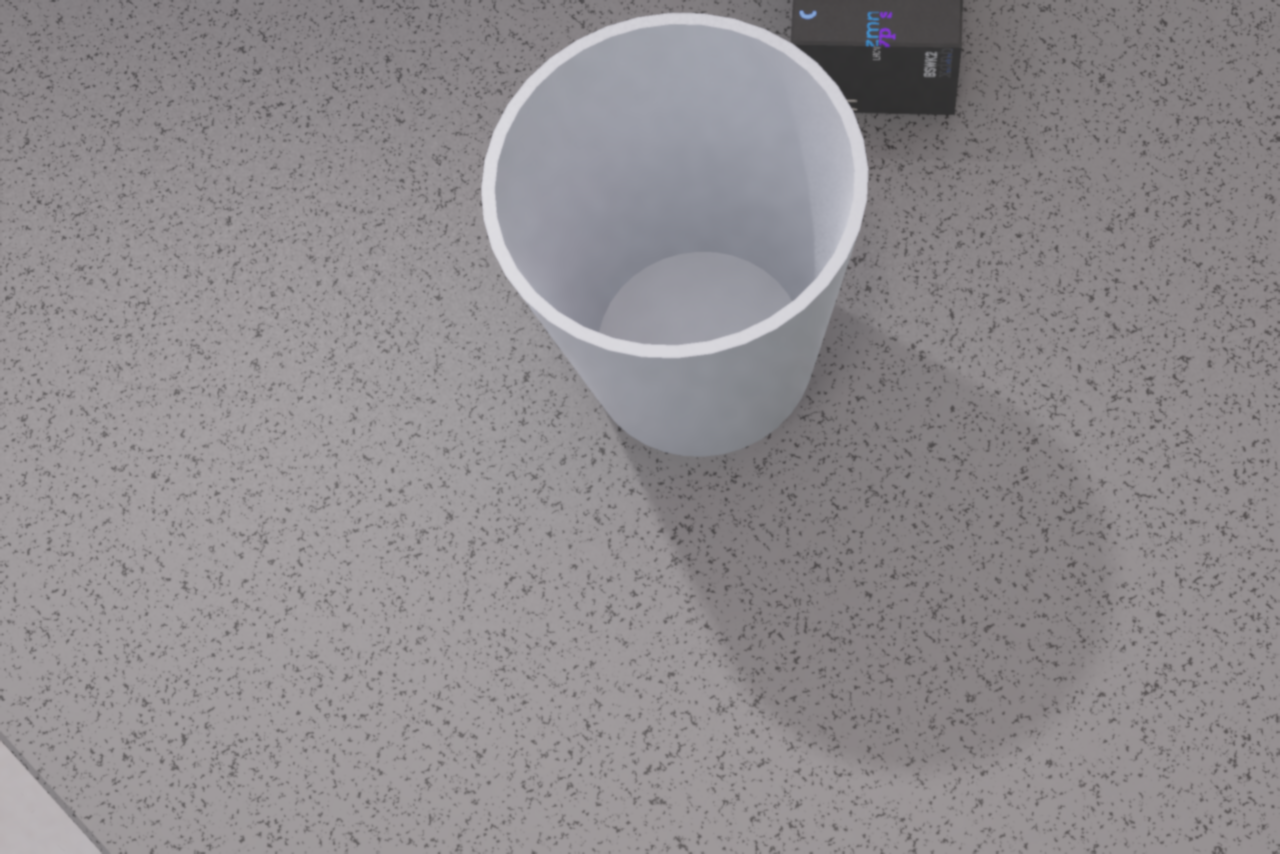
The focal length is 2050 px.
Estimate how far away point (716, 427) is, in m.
0.533
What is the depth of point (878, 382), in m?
0.568
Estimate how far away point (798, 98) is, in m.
0.500
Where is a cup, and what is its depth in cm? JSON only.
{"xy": [680, 221], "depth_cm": 56.9}
